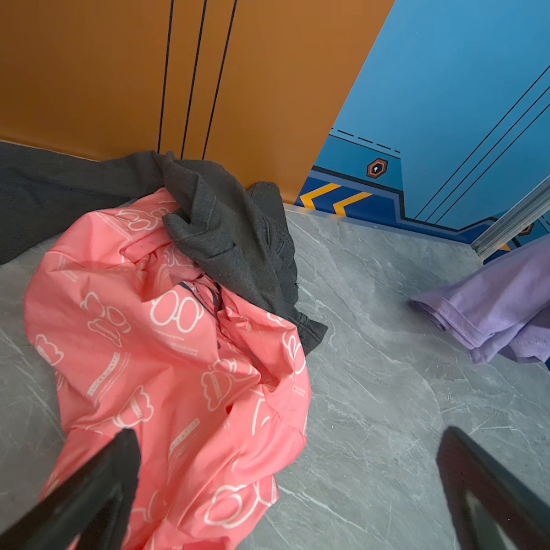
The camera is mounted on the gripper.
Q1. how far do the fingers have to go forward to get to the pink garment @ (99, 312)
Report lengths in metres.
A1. 0.135

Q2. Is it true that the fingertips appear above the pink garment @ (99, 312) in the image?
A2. no

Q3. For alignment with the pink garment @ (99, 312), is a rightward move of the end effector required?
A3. no

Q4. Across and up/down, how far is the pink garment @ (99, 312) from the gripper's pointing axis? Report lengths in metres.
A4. 0.144 to the left, 0.043 down

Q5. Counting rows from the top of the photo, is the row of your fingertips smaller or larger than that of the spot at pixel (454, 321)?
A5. larger

